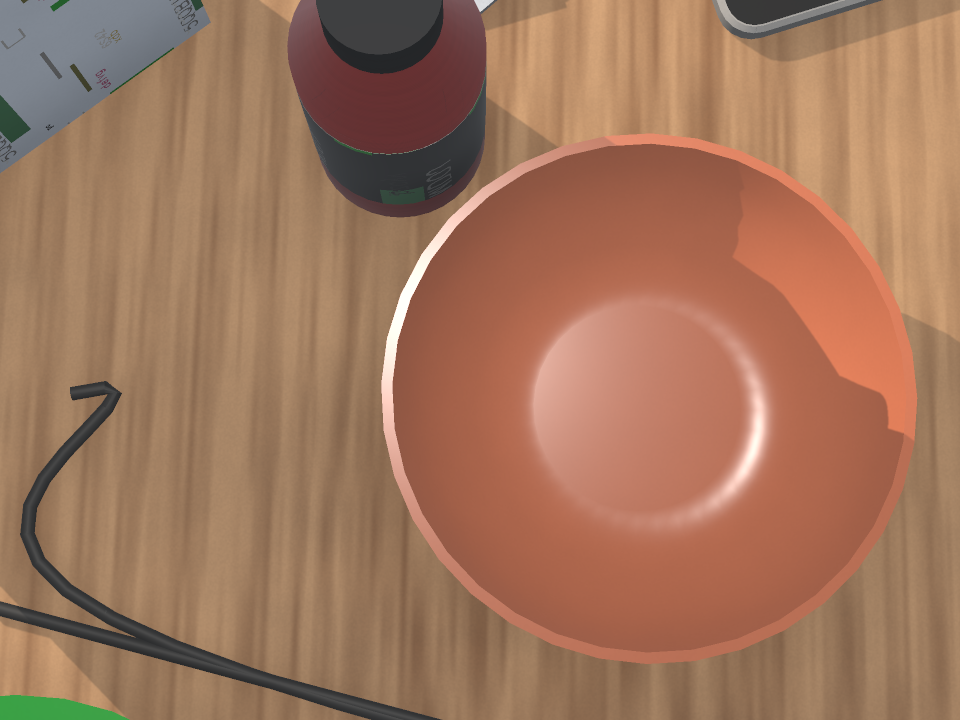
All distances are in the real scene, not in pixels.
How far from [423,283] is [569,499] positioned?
0.253 feet

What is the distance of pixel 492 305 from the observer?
0.453 m

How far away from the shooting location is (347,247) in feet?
1.536

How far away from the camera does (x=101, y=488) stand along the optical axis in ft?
1.496

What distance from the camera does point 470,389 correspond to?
0.451 meters

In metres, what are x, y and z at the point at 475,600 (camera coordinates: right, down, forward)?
(-0.001, 0.070, 0.451)

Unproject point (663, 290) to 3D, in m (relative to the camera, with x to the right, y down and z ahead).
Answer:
(0.055, -0.021, 0.462)

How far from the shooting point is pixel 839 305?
1.451 ft

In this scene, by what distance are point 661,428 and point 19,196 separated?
0.205 metres

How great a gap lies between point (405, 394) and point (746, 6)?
16.0 centimetres

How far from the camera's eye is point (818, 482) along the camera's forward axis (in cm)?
44.2

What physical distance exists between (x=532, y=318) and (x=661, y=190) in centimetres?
5.3

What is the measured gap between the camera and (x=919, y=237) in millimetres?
469

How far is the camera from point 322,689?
443mm

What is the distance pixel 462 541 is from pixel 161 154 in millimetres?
152

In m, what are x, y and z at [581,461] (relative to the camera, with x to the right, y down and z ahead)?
(0.030, 0.030, 0.454)

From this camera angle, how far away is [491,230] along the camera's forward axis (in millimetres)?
443

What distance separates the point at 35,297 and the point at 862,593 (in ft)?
0.851
